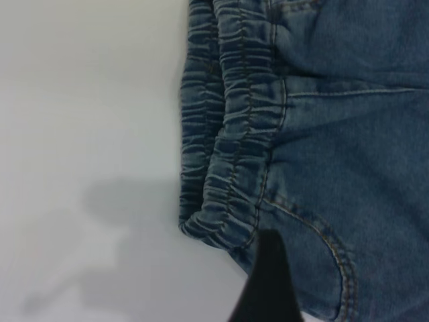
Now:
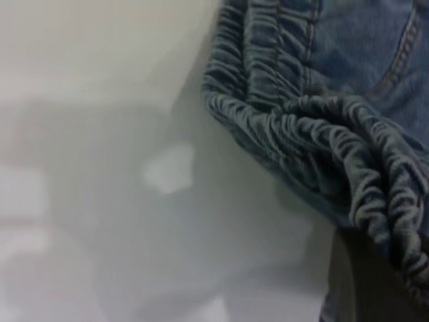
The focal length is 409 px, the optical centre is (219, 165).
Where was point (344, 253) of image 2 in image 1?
on the gripper
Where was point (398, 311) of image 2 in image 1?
on the gripper
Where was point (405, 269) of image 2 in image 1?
on the gripper
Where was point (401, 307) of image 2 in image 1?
on the gripper
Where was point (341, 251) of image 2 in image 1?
on the gripper
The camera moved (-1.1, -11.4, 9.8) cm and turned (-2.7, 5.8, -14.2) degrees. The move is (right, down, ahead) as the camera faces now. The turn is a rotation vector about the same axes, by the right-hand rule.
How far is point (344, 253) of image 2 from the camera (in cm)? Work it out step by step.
In image 1: it moves with the camera, so can't triangulate
Depth by eye ≈ 11.3 cm
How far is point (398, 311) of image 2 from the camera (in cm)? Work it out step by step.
In image 1: it moves with the camera, so can't triangulate
Depth by eye ≈ 8.4 cm
